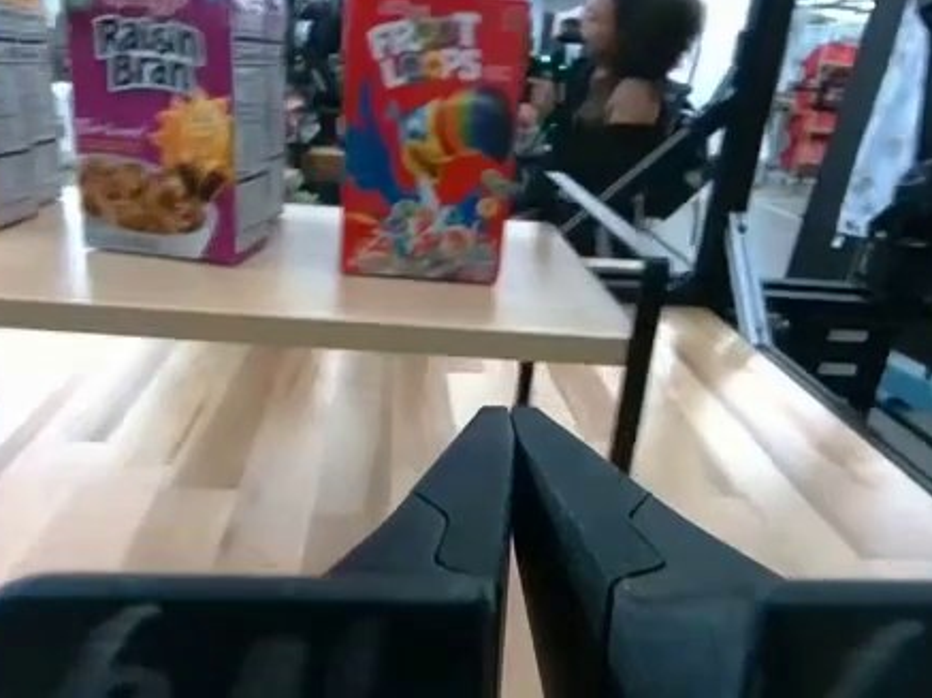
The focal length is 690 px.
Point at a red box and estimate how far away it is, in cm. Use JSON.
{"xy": [436, 28], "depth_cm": 28.0}
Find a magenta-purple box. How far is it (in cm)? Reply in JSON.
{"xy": [175, 45], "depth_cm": 26.9}
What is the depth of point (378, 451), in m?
0.461
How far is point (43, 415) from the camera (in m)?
0.463
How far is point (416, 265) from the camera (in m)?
0.315
